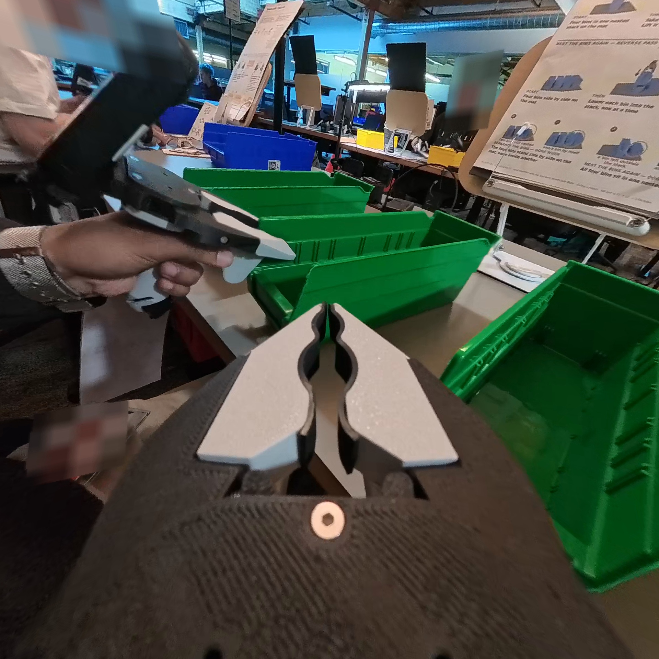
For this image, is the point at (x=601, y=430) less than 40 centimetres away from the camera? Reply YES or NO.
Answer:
YES.
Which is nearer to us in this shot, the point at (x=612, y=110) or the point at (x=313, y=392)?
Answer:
The point at (x=313, y=392).
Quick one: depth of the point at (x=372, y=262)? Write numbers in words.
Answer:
Twenty-four centimetres.
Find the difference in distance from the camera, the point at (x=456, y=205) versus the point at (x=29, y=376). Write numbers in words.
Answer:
One hundred fifty centimetres.
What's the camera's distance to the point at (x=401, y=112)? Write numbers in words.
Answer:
One hundred eighty-nine centimetres.
